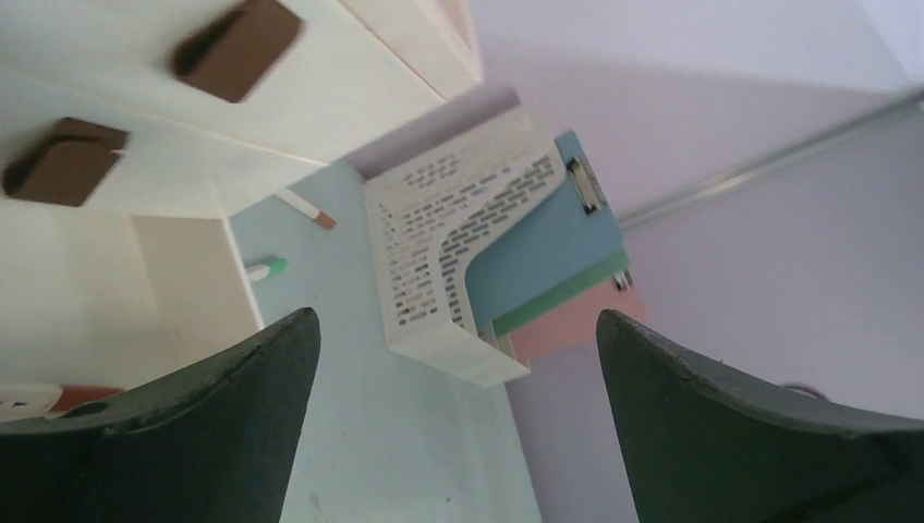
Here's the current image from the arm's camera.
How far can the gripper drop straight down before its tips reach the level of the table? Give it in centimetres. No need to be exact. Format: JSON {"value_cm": 22}
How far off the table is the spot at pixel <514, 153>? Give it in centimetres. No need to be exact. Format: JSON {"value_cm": 22}
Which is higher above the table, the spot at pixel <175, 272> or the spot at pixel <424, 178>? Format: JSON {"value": "spot at pixel <424, 178>"}
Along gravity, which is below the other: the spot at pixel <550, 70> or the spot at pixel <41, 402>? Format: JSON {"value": "spot at pixel <41, 402>"}
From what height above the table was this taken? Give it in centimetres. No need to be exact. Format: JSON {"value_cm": 27}
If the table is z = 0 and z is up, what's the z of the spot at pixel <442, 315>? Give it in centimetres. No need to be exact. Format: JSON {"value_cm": 8}
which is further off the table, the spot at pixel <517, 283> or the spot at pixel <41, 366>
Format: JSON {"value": "spot at pixel <517, 283>"}
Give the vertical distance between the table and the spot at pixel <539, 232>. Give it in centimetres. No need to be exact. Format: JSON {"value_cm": 21}
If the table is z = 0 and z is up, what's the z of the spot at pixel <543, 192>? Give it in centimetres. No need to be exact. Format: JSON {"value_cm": 23}
